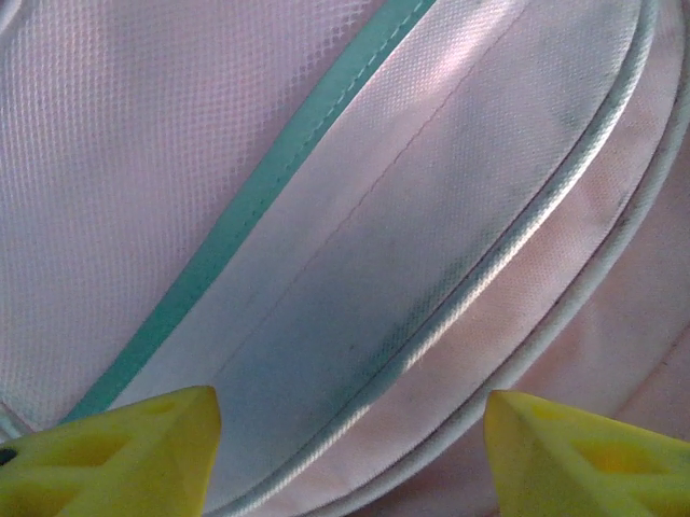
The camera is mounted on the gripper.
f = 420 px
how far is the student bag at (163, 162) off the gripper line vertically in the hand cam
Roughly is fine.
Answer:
5cm up.
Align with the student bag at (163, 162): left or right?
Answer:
Looks like left.
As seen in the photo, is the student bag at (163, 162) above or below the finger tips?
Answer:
In the photo, the student bag at (163, 162) is above the finger tips.
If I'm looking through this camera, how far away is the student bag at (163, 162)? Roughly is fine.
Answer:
It's 10cm away.
